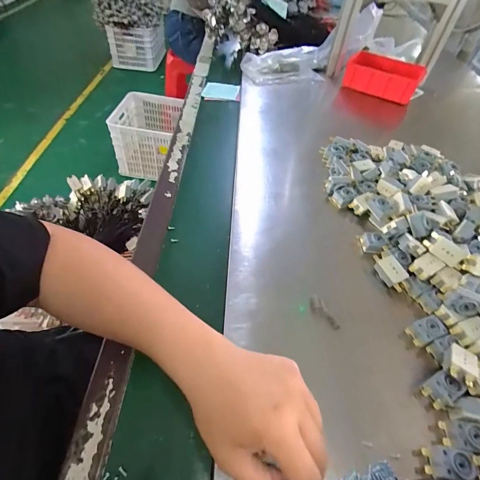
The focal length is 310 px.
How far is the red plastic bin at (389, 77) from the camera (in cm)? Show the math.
Opposite edges: (345, 65), (420, 84)
True size ≈ 21.7 cm
Apparent size = √((420 - 345)² + (84 - 65)²) = 77 px
Distance from the camera = focal length × true size / apparent size = 310 × 21.7 / 77 = 87.4 cm
